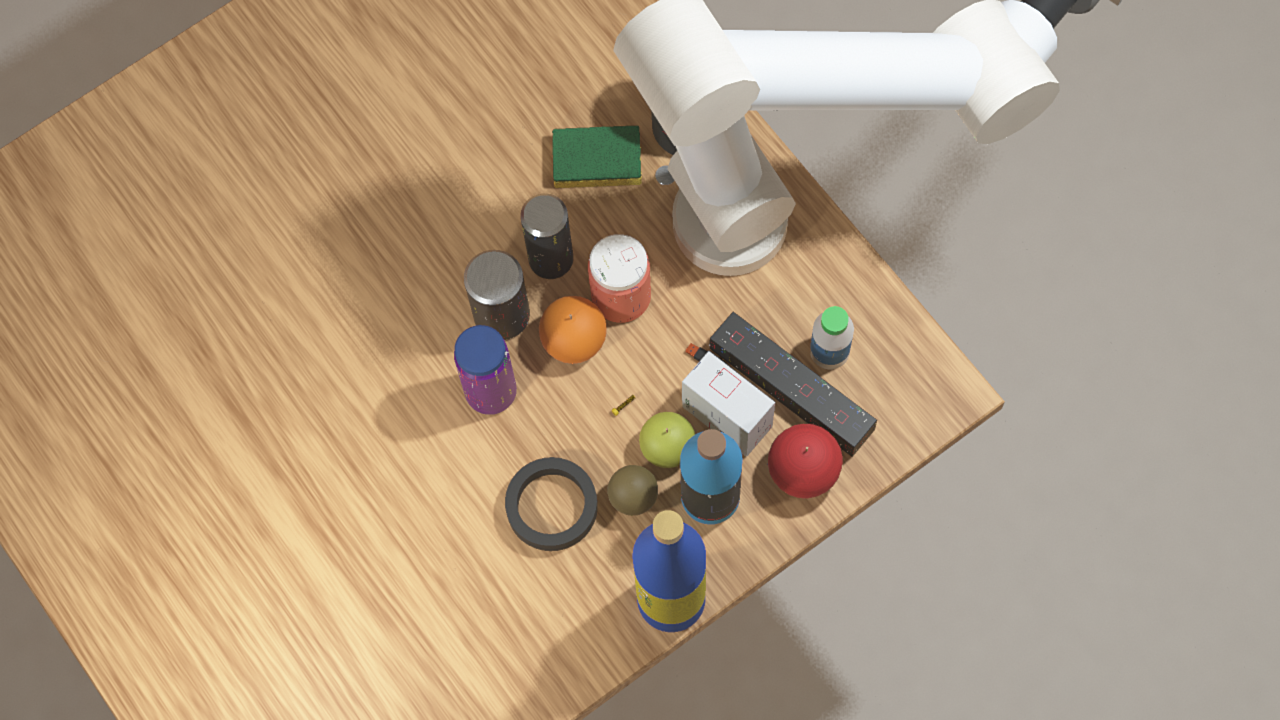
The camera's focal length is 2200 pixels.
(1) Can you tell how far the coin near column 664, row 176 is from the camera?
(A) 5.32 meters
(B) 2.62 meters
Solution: (B)
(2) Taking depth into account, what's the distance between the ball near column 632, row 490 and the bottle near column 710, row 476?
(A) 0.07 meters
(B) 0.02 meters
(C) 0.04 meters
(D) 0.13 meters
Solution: (D)
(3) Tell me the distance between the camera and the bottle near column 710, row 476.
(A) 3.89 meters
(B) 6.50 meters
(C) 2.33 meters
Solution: (C)
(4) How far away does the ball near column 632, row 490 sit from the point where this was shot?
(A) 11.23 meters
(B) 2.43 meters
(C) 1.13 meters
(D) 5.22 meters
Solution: (B)
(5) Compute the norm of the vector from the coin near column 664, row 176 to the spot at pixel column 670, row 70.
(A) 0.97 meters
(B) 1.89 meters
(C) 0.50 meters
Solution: (C)
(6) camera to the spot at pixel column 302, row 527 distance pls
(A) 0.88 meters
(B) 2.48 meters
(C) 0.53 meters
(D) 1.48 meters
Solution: (B)
